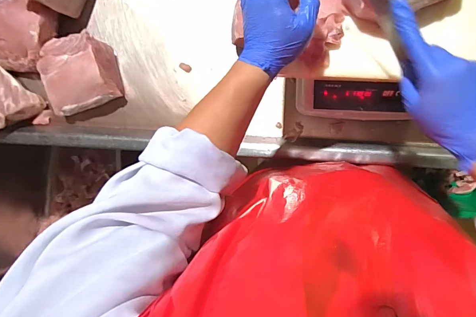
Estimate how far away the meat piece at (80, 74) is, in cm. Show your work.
Endpoints: (42, 83), (116, 59)
Physical size ≈ 15.7 cm
Size in the image = √((116 − 42)² + (83 − 59)²) = 78 px
Focal length ≈ 310 px
Depth = focal length × physical size / size in the image = 310 × 15.7 / 78 = 62.4 cm
